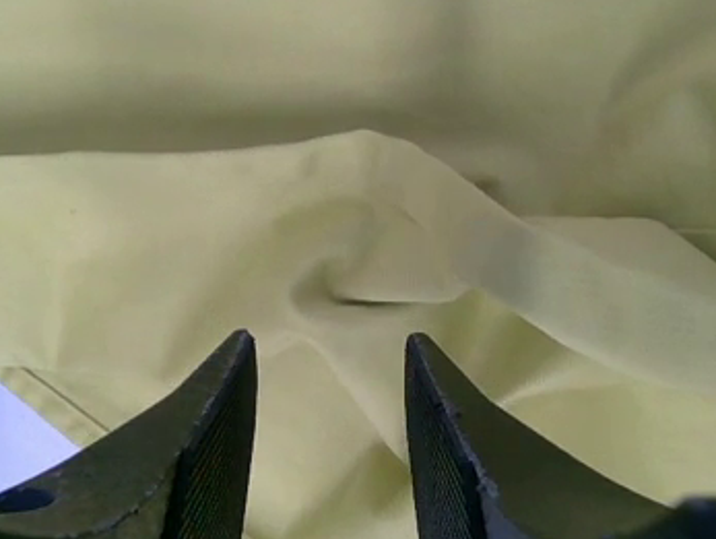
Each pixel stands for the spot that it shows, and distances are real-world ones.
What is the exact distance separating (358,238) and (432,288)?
0.090ft

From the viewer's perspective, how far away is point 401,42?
0.697 feet

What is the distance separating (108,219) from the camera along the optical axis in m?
0.244

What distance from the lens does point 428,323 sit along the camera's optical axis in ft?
0.739

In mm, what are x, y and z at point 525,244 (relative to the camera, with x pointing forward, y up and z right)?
(178, 5, 37)

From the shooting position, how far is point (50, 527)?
6.2 centimetres

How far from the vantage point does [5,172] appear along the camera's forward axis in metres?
0.242

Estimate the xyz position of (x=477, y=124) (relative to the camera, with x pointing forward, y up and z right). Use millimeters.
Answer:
(215, 38, 32)

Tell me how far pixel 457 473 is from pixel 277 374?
0.588 ft

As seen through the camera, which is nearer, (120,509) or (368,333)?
(120,509)

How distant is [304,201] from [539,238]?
75 millimetres

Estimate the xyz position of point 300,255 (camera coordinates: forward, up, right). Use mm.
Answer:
(231, 4, -17)

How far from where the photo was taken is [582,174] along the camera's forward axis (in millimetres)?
207

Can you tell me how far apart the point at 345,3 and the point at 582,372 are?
0.373 feet

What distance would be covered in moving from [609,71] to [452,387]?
0.391 feet

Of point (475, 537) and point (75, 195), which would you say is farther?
point (75, 195)

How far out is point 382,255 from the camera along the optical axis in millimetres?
219

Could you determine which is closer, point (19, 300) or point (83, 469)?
point (83, 469)

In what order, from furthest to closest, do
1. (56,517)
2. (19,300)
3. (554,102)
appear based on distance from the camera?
(19,300) > (554,102) > (56,517)

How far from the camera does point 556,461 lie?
0.088m

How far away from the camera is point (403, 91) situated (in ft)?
0.711

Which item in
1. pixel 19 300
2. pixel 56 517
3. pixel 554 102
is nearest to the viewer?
pixel 56 517

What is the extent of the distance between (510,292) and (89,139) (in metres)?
0.143
